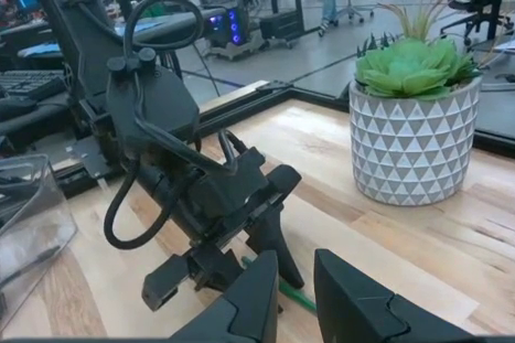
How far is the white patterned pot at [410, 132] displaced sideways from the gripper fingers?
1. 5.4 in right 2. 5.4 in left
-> 1
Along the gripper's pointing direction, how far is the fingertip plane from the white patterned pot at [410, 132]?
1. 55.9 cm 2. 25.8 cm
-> 2
